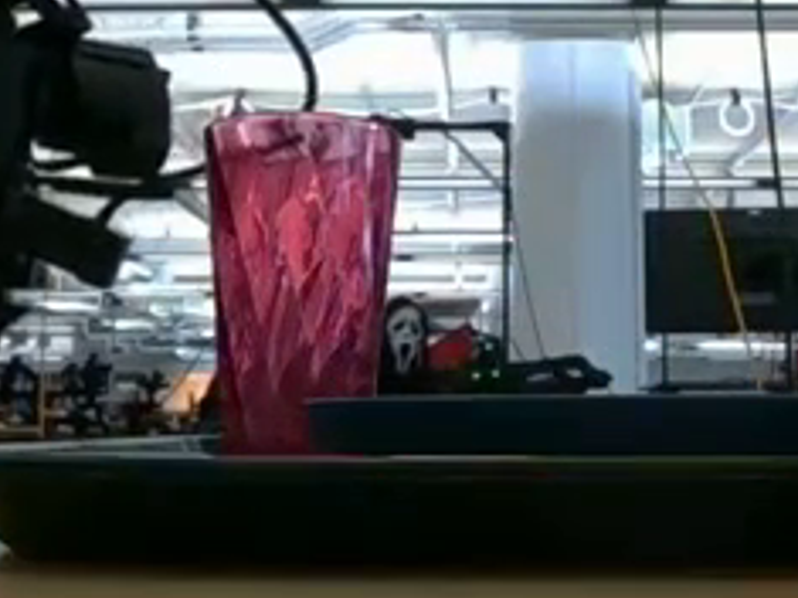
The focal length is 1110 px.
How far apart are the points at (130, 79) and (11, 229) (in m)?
0.116
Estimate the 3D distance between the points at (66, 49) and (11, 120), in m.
0.058
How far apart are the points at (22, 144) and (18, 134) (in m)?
0.006
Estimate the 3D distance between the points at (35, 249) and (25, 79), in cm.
9.0
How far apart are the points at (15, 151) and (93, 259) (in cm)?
7.0
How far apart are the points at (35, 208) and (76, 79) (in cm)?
7.8
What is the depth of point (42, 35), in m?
0.595
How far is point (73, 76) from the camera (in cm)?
60.2
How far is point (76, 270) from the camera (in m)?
0.577
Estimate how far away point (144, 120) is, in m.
0.630
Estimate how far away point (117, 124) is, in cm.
61.9
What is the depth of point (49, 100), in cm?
60.7
